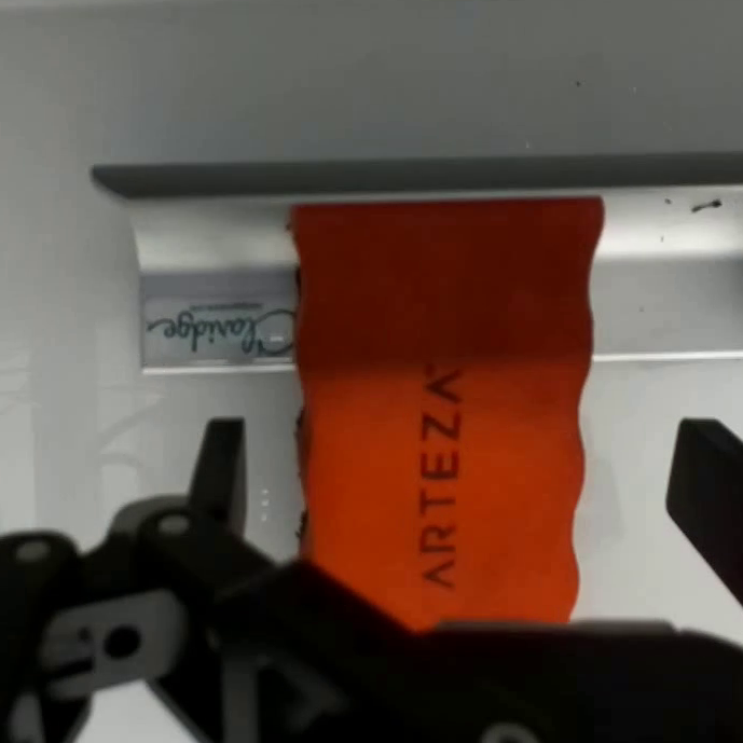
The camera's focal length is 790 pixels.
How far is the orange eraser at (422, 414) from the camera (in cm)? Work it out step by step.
Physical size ≈ 5.1 cm
Endpoints: (300, 418), (579, 411)
Size in the image = √((579 − 300)² + (418 − 411)²) = 279 px
Distance from the camera = focal length × physical size / size in the image = 790 × 5.1 / 279 = 14.4 cm
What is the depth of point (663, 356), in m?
0.185
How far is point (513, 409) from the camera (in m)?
0.145
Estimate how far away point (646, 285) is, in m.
0.184
